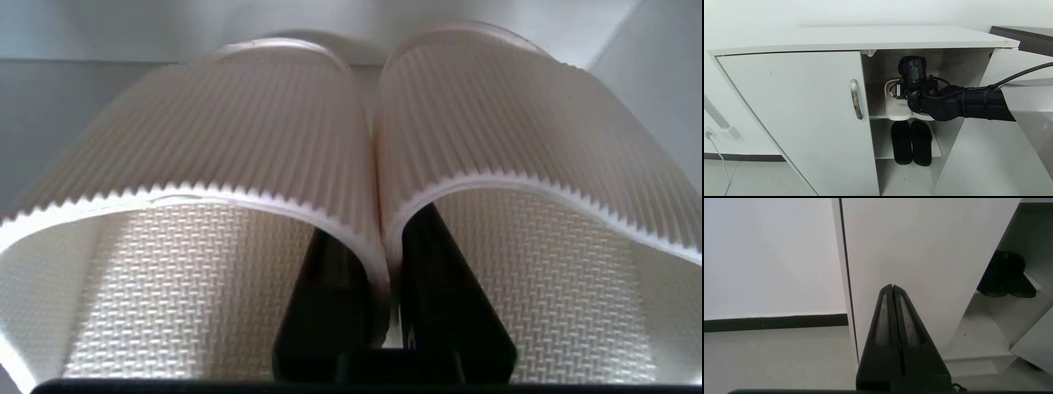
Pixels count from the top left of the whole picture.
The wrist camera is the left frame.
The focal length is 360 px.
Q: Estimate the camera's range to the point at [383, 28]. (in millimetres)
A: 220
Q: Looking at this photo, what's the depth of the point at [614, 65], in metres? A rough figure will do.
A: 0.20
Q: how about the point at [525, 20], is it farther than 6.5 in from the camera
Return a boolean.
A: true
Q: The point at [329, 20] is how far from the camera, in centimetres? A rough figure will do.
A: 22
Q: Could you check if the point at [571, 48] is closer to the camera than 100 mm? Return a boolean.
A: false
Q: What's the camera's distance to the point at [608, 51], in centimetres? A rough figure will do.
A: 21
